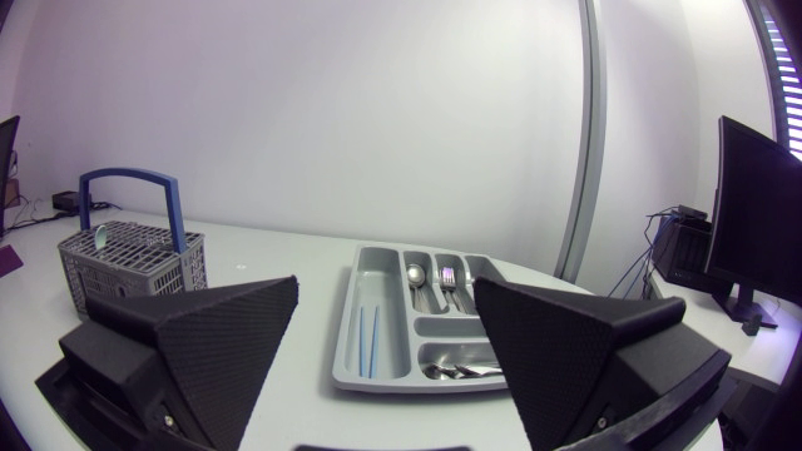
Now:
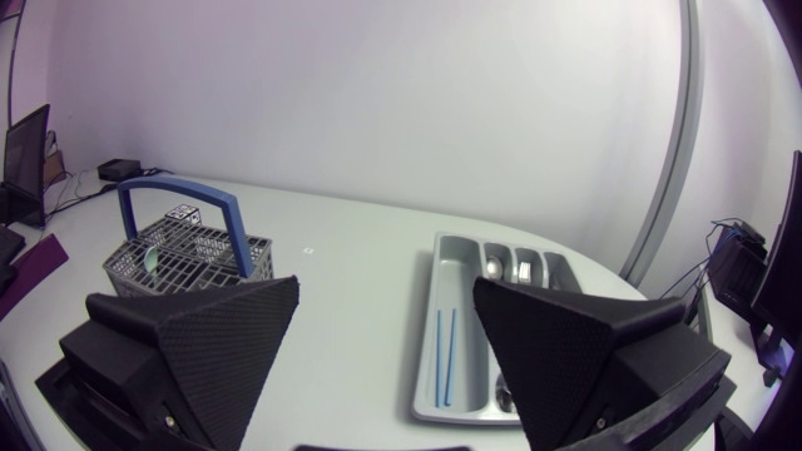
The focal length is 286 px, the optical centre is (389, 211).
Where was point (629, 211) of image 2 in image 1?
[557, 218]
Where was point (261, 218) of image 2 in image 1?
hidden
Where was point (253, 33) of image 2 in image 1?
[200, 74]
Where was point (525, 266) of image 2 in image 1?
[449, 270]
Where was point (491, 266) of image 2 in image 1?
[413, 271]
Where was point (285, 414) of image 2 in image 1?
hidden
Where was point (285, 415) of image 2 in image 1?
hidden
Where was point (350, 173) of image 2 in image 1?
[281, 205]
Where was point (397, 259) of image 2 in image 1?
[323, 271]
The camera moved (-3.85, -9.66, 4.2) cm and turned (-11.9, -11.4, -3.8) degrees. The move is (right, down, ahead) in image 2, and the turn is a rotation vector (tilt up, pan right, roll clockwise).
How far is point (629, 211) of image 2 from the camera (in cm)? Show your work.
Match in image 1: (557, 218)
Lens distortion: too large to triangulate
Depth ≈ 68.1 cm
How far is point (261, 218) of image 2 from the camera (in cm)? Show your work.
Match in image 1: hidden, so can't triangulate
Depth ≈ 62.9 cm
